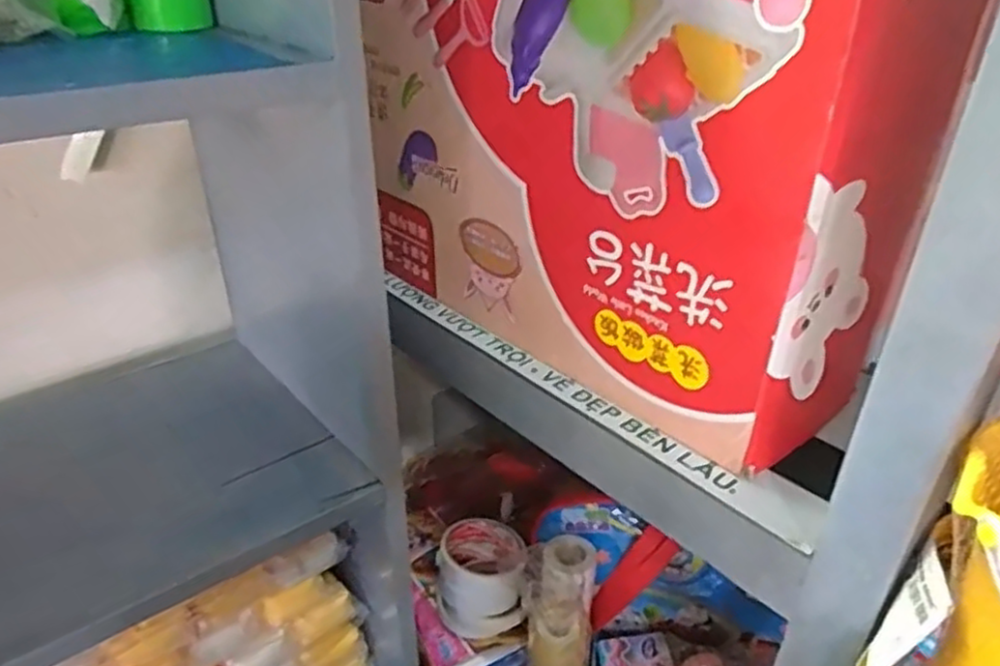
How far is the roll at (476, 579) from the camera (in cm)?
74.9
